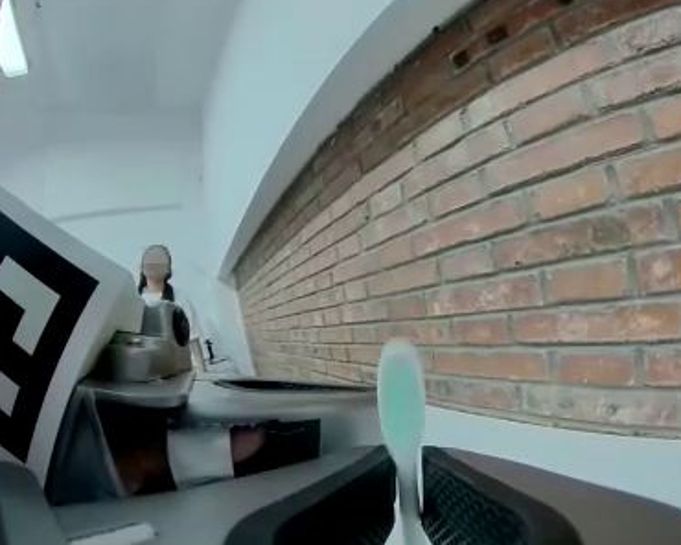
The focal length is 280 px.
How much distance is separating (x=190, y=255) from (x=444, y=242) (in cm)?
235.5

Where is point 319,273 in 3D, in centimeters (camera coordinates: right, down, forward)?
(-6.9, 0.3, 91.6)

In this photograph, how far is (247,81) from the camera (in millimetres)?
1004

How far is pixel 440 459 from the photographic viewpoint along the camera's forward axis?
78mm

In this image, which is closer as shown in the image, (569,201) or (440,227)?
(569,201)

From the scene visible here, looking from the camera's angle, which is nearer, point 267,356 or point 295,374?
point 295,374

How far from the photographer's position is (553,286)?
0.970 ft

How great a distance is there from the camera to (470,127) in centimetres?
39.1

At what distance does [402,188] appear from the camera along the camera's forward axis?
542 mm

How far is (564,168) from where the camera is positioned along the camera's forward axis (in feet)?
0.894

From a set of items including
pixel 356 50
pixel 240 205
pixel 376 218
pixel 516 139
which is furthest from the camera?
pixel 240 205

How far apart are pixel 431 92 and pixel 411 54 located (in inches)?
4.29

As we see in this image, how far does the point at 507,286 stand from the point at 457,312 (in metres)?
0.108

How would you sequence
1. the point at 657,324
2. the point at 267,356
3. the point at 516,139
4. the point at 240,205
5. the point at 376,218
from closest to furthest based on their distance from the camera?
the point at 657,324 → the point at 516,139 → the point at 376,218 → the point at 240,205 → the point at 267,356

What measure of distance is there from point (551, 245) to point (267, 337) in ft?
5.079

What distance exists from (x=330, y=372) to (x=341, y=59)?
0.864 meters

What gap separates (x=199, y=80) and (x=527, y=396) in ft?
10.029

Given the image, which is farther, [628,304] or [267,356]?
[267,356]

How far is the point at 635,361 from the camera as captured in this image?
19.9 centimetres

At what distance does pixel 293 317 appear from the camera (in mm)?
1179

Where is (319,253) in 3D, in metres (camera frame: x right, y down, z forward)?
(-0.068, -0.061, 0.901)

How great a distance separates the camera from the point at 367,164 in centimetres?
63.6

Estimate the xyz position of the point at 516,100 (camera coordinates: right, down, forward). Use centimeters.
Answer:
(23.4, -25.7, 31.7)
